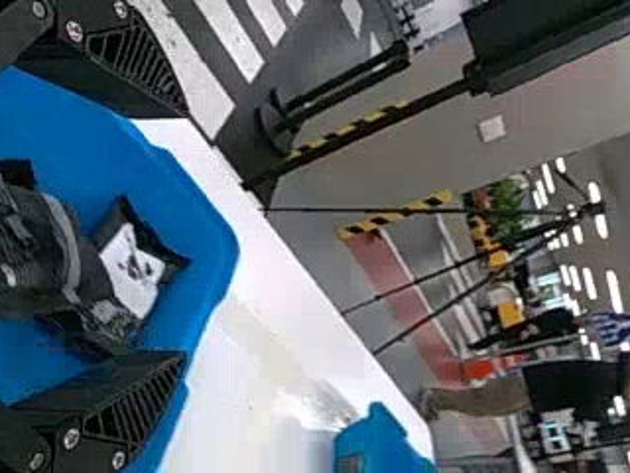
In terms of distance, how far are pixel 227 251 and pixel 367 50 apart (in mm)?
6721

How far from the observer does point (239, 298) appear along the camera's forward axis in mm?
522

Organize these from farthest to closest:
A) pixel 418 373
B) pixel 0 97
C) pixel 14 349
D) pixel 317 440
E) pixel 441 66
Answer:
pixel 418 373
pixel 441 66
pixel 317 440
pixel 0 97
pixel 14 349

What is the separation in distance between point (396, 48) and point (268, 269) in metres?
2.02

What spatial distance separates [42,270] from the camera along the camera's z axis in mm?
276

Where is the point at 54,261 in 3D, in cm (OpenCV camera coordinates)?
(-16.5, 1.6, 28.0)

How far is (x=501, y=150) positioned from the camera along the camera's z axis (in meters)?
2.43

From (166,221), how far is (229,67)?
7.304 feet

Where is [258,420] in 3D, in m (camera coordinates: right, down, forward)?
(-0.062, 0.205, 0.479)

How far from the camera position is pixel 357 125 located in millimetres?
2507

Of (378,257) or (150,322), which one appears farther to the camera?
(378,257)

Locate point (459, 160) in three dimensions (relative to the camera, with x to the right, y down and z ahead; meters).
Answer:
(0.872, -0.457, 2.508)

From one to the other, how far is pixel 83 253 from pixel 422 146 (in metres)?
2.40

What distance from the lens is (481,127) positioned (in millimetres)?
2362

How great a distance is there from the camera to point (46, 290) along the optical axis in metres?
0.28

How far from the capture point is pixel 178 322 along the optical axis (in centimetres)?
34.6

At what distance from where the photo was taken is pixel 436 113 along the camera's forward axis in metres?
2.36

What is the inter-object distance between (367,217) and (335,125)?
64.5 cm

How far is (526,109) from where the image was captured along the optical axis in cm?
226.3

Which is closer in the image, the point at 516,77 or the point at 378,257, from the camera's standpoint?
the point at 516,77

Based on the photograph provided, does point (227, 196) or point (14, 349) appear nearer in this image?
point (14, 349)

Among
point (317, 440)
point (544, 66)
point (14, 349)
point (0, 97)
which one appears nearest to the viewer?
point (14, 349)

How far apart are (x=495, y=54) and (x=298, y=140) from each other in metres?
1.53
